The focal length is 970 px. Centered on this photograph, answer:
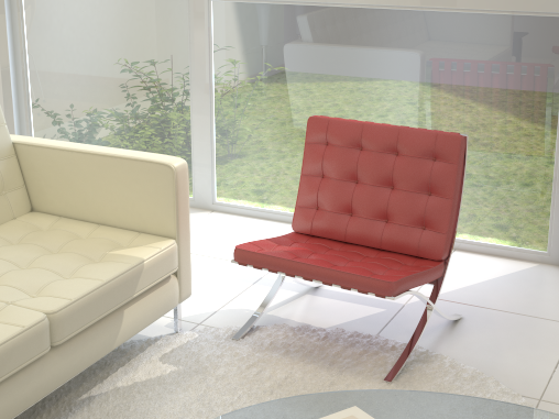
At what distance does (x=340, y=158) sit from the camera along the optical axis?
4.07m

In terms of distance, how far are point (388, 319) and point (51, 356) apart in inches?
60.8

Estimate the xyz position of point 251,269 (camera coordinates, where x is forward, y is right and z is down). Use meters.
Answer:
(4.67, -0.14, 0.29)

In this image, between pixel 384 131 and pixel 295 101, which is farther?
pixel 295 101

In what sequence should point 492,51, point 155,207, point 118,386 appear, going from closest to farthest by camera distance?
1. point 118,386
2. point 155,207
3. point 492,51

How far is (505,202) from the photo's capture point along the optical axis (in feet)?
15.6

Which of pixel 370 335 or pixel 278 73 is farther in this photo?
pixel 278 73

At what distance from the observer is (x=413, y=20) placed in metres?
4.70

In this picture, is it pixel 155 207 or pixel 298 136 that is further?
pixel 298 136

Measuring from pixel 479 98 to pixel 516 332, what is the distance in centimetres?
122

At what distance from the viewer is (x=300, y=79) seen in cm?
506

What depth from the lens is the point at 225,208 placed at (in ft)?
18.0

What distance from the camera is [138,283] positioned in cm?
355

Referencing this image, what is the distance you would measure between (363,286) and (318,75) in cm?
177

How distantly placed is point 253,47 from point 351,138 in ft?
4.23

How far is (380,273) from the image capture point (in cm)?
364

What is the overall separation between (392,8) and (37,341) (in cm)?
253

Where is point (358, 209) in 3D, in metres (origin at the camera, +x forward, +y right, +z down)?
(4.04, 0.32, 0.00)

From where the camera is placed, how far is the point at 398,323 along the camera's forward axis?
4.09 metres

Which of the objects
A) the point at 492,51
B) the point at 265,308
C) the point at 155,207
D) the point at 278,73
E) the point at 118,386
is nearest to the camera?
the point at 118,386

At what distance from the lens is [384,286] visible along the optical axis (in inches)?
138

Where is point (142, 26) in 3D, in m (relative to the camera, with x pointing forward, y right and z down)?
(5.40, -0.77, -1.02)

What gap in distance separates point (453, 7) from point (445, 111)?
1.66 ft
